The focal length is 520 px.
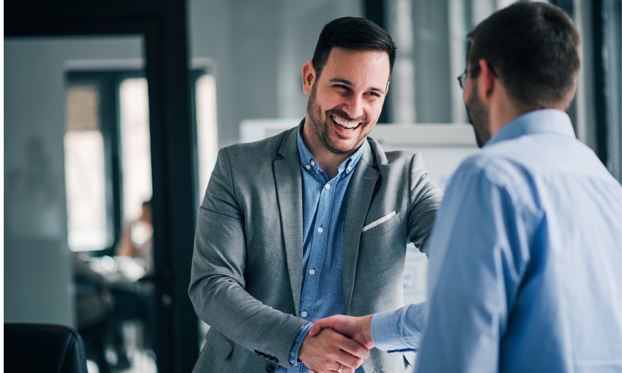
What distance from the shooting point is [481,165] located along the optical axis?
28.7 inches

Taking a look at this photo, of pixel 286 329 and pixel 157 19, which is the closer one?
pixel 286 329

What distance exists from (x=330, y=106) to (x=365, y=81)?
12 cm

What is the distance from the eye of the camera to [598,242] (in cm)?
74

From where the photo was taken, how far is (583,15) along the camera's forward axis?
2.57 metres

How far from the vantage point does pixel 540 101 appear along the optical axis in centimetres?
81

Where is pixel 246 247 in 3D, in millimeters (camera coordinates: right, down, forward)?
(-170, 163, 1387)

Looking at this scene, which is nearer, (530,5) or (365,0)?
(530,5)

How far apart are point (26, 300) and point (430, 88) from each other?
2.55 meters

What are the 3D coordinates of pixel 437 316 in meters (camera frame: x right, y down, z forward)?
(0.17, 0.18, 0.72)

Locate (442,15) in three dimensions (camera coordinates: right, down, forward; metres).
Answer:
(0.76, -1.00, 3.04)

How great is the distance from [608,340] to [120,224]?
12.8ft

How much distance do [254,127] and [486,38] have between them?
256cm

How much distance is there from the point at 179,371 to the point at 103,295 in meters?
1.06

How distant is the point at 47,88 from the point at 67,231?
0.78 metres

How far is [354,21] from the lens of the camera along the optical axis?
1.41 metres

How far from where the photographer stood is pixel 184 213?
111 inches

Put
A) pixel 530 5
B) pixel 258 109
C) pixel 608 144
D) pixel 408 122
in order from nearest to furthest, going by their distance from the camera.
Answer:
pixel 530 5 → pixel 608 144 → pixel 408 122 → pixel 258 109

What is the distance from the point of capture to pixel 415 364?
0.76 m

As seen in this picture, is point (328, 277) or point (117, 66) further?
point (117, 66)

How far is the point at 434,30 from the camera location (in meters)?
3.05

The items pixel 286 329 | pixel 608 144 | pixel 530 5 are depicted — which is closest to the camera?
pixel 530 5

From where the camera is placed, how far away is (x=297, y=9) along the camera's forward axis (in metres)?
3.29
